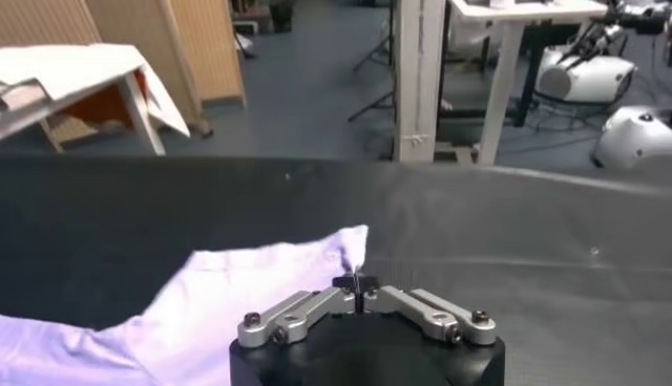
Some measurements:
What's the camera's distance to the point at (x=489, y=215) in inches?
12

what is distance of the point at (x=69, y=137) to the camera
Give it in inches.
84

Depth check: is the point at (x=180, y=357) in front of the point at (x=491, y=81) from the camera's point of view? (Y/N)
Y

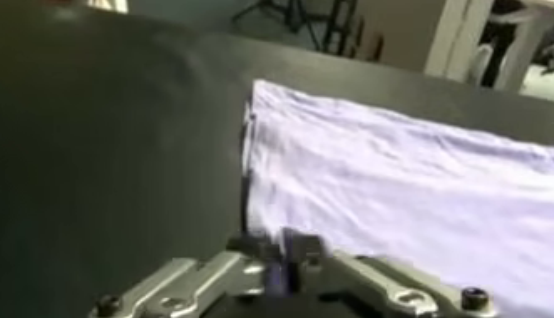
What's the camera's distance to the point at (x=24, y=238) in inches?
10

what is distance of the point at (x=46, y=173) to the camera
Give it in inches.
12

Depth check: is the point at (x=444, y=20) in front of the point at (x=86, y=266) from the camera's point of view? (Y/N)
N

